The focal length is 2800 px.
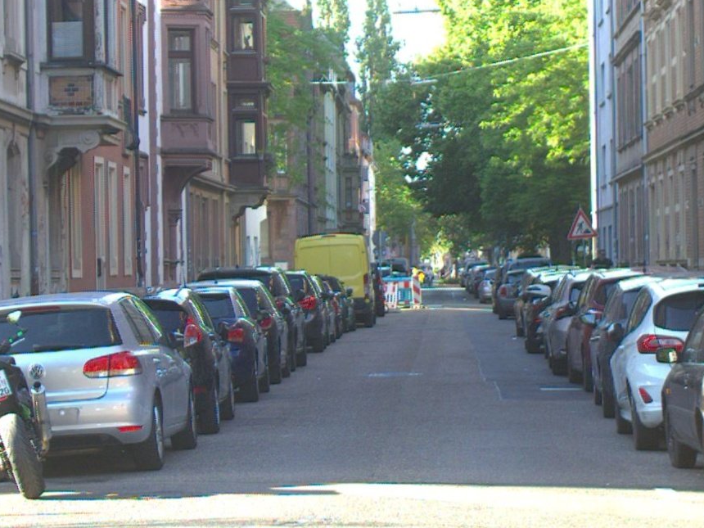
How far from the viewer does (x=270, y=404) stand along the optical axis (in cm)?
3357

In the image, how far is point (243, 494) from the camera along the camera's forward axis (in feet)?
67.4

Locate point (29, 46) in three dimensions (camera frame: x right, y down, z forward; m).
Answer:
(-4.89, -3.29, 42.42)

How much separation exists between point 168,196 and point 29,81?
2042 cm

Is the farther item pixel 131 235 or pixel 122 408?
pixel 131 235

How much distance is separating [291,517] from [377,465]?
16.3 ft

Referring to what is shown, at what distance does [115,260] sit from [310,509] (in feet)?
110

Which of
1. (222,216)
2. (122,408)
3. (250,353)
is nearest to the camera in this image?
(122,408)

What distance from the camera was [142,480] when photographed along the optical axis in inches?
893

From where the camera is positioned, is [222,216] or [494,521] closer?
[494,521]

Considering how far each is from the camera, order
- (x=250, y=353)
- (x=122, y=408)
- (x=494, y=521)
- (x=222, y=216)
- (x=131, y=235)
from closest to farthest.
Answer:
1. (x=494, y=521)
2. (x=122, y=408)
3. (x=250, y=353)
4. (x=131, y=235)
5. (x=222, y=216)

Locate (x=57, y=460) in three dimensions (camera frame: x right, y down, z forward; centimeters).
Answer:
(-209, 139, 1982)

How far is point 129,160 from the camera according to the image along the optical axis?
2152 inches

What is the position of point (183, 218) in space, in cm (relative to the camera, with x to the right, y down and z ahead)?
(-384, -103, 6397)

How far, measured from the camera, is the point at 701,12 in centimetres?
6638

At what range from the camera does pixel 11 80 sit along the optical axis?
40664 mm

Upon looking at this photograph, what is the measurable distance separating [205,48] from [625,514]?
50.0 metres

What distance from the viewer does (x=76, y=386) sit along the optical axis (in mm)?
21949

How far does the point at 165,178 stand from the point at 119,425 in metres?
38.9

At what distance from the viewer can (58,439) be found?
20186 mm

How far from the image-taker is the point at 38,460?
773 inches

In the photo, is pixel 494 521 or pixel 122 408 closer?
pixel 494 521

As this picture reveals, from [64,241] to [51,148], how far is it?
1554mm
